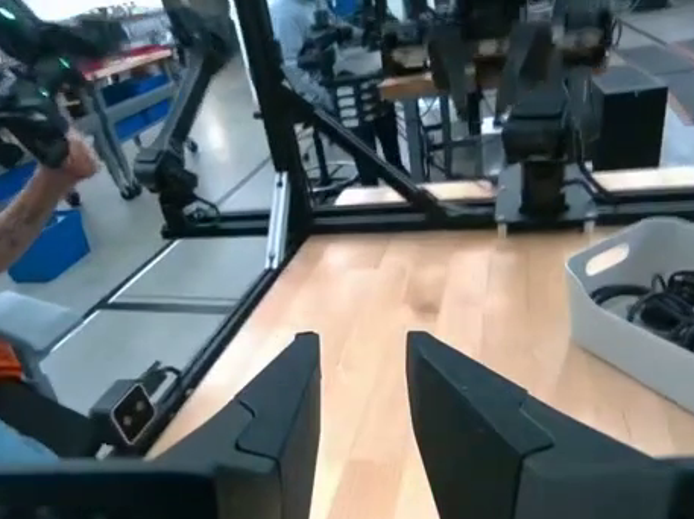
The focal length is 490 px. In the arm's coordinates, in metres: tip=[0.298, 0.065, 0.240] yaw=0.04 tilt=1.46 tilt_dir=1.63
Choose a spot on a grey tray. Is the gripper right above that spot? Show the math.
Grey tray: pixel (659, 368)
Spot straight below the gripper: below the picture
Error right in the picture ≈ 0.210 m
Error up in the picture ≈ 0.214 m
Picture right, in the arm's axes = (cos(yaw), sin(yaw)) = (cos(0.04), sin(0.04)) = (0.999, 0.040)
Picture up, in the arm's axes = (-sin(yaw), cos(yaw)) = (-0.040, 0.999)
Move = error right × picture right + error up × picture up = 0.210 × (0.999, 0.040) + 0.214 × (-0.040, 0.999) = (0.201, 0.222) m
Target = tip + move = (0.298, 0.065) + (0.201, 0.222) = (0.499, 0.287) m
Distance to move = √(0.201² + 0.222²) = 0.299 m
Lined up (within 0.02 m)? 0.299 ≥ 0.02, so no
